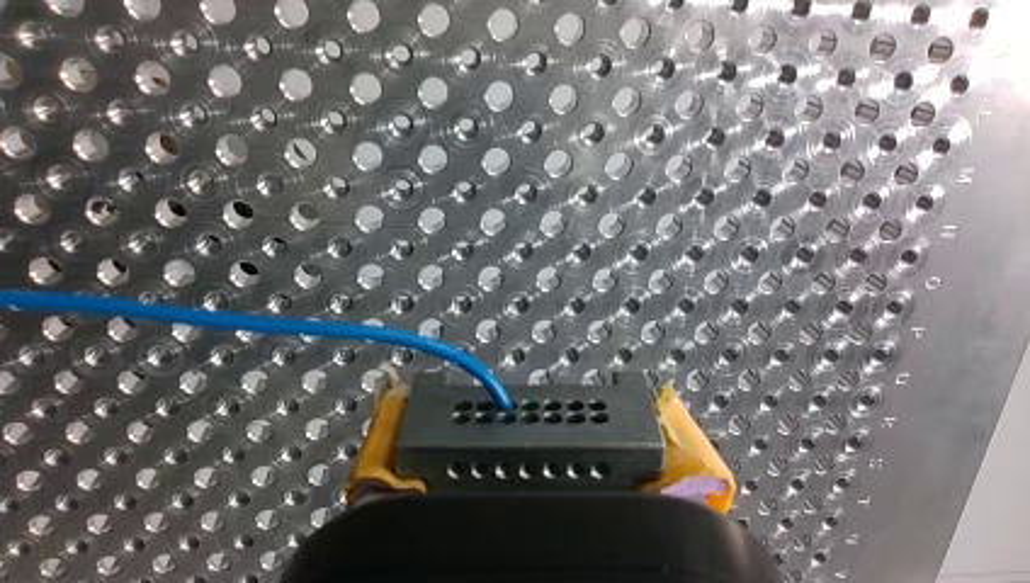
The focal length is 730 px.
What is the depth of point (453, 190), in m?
0.24
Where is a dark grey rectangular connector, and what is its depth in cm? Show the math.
Pixel: (576, 438)
Edge pixels: (402, 432), (659, 432)
Span in the image = 659 - 402 = 257 px
Physical span ≈ 4.0 cm
Depth = focal length · physical span / span in the image = 730 · 4.0 / 257 = 11.4 cm
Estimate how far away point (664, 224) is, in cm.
25.0
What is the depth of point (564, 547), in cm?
7.7
